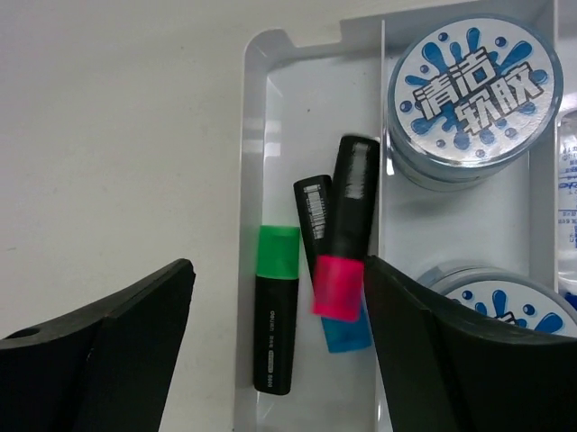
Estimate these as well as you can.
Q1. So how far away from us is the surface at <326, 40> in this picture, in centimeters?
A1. 21.9

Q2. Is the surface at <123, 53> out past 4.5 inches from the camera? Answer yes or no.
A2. yes

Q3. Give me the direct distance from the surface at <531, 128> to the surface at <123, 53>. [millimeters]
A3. 287

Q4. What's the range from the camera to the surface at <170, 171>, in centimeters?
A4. 26.3

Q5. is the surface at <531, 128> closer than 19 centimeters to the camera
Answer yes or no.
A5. yes

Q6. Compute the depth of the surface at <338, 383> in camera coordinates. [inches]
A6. 8.6

